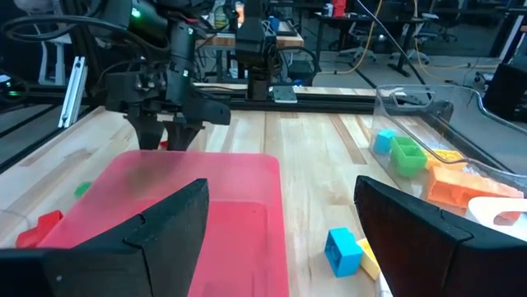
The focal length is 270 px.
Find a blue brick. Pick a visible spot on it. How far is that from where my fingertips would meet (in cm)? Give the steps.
Where the fingertips would meet: at (288, 192), depth ≈ 10.9 cm
Blue brick: at (342, 252), depth ≈ 24.6 cm
Ahead = object depth − fingertip depth = 24.6 − 10.9 = 13.7 cm
Right of the fingertips ≈ 6.4 cm
Down from the fingertips ≈ 7.8 cm
Distance = √(ahead² + right² + down²) = √(13.7² + 6.4² + 7.8²) = 17.0 cm
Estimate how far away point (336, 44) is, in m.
4.242
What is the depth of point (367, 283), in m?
0.253
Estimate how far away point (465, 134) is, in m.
0.486
